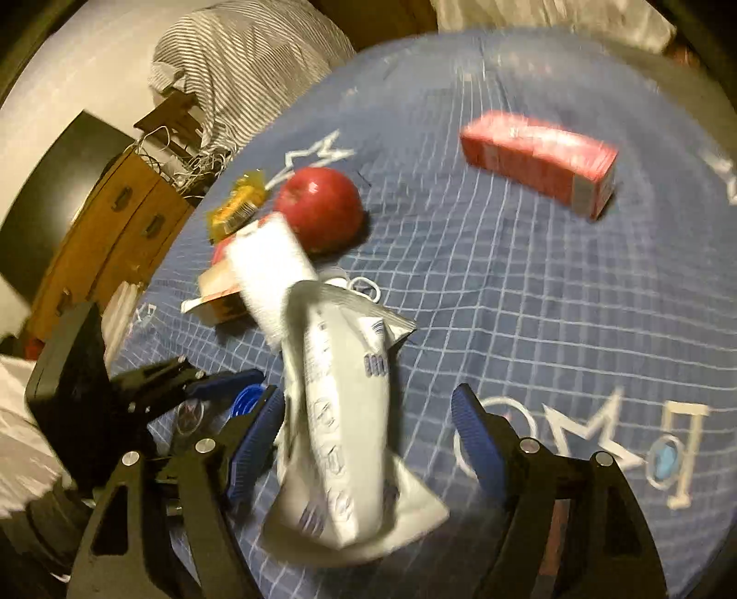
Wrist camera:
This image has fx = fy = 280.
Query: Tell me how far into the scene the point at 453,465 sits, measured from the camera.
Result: Estimated at 14.4 cm.
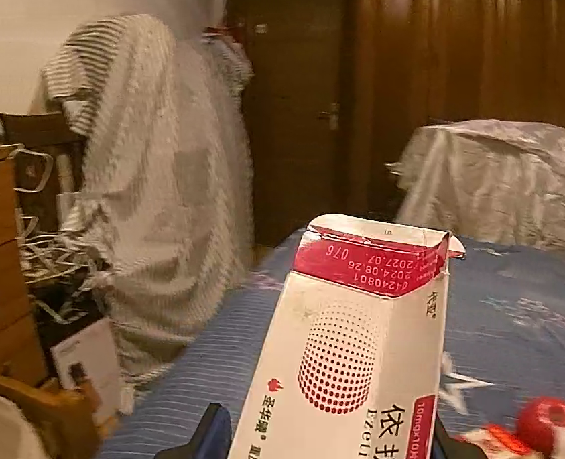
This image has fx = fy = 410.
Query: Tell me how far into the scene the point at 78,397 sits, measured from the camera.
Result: Estimated at 35.3 cm.
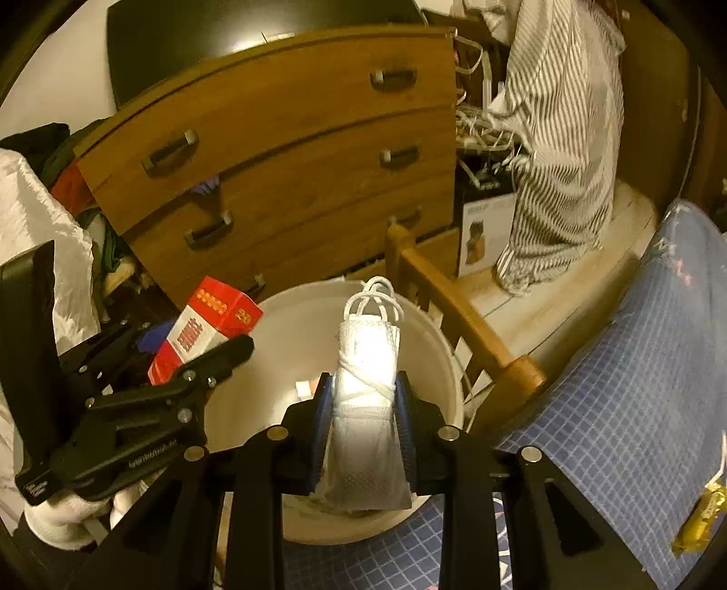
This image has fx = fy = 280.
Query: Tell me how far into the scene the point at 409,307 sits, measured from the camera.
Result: Estimated at 25.2 cm.
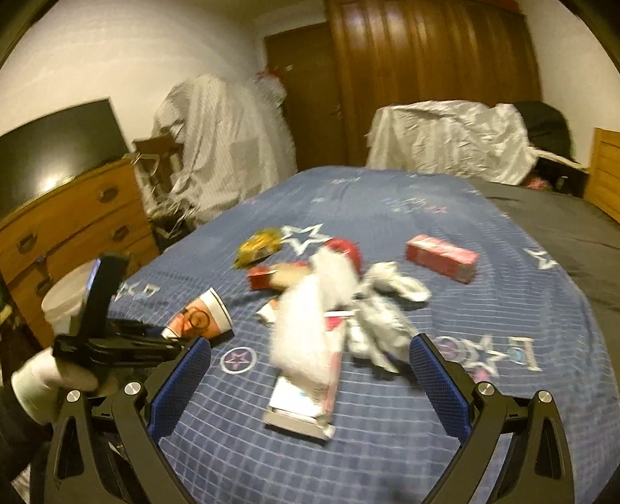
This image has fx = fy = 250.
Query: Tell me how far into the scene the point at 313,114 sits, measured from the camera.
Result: Estimated at 240.3 cm.
